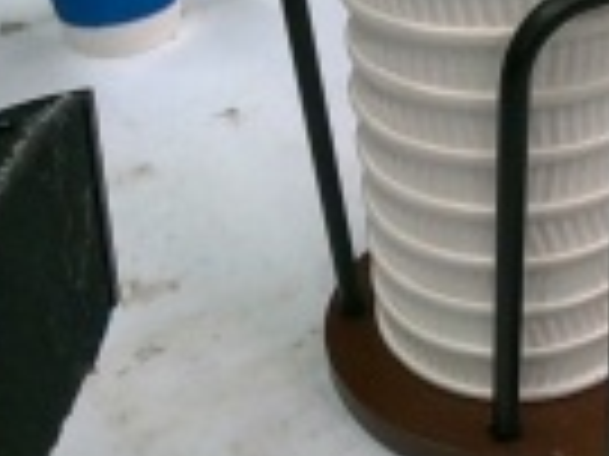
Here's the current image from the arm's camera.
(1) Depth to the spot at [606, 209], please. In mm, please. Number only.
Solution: 225
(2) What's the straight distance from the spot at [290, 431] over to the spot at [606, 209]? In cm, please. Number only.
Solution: 10.7
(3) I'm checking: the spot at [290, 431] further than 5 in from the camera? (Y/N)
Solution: Y
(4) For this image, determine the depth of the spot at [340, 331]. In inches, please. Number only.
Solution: 11.2
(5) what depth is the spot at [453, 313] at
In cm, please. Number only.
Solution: 24.4
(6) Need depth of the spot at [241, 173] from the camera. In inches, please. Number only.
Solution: 15.1
